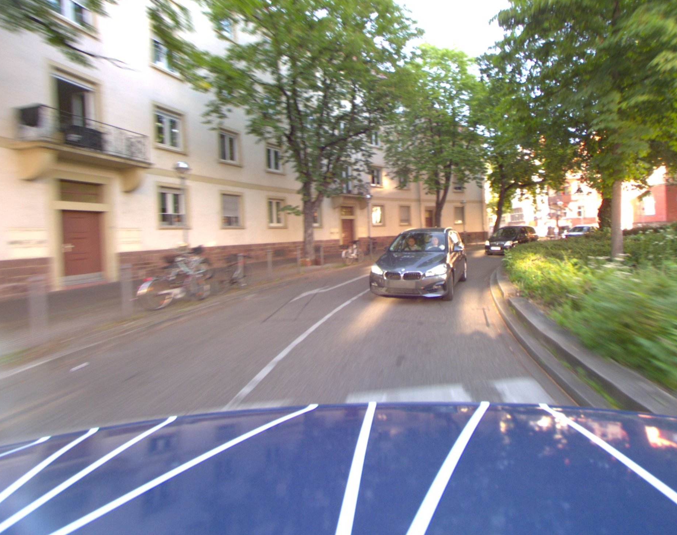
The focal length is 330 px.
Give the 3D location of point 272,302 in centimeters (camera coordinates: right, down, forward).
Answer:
(-162, 86, 881)

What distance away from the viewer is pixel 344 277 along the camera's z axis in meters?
12.8

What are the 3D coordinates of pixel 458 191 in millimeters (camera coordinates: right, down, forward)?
(11381, -7131, 29720)

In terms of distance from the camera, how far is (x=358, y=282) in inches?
441

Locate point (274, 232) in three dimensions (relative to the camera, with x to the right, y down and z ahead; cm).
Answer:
(-337, -194, 1856)

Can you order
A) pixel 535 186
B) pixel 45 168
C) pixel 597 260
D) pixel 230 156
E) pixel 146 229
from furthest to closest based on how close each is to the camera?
pixel 535 186 → pixel 230 156 → pixel 146 229 → pixel 45 168 → pixel 597 260

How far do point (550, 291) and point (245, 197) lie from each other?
14531 mm

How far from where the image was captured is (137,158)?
40.2 ft

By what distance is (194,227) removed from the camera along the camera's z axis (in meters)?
14.5

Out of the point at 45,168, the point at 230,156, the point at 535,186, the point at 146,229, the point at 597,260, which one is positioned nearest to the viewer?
the point at 597,260

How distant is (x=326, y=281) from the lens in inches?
466

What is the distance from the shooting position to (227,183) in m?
15.8

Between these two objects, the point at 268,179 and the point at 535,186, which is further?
the point at 535,186

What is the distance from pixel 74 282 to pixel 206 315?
5.95 m

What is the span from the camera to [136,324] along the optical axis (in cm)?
704

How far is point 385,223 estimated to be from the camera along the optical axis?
2566 centimetres

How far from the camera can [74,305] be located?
30.1 ft

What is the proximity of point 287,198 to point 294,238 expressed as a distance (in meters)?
2.35

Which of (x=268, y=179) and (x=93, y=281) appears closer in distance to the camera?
(x=93, y=281)

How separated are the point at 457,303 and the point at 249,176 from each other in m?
13.1

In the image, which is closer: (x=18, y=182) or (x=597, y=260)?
(x=597, y=260)

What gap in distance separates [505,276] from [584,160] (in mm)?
8854

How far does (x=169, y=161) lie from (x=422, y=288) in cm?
1142
